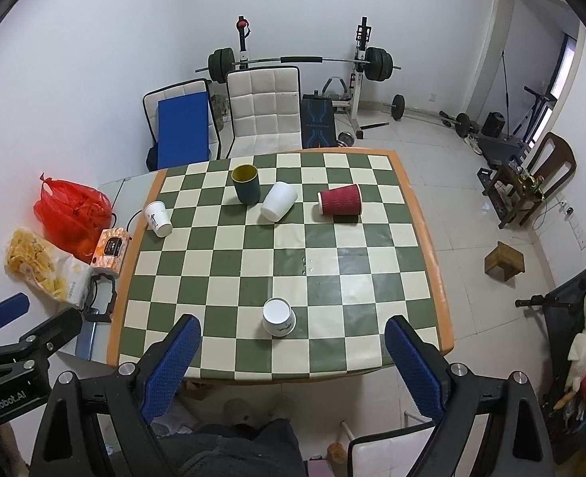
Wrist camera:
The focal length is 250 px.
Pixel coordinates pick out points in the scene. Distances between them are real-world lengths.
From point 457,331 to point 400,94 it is 2.48 metres.
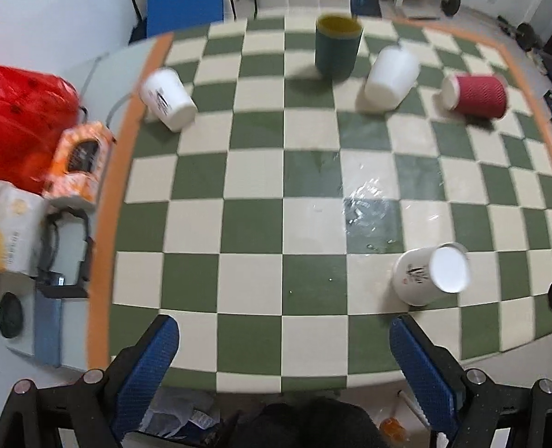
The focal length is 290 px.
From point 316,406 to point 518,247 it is 0.70 metres.
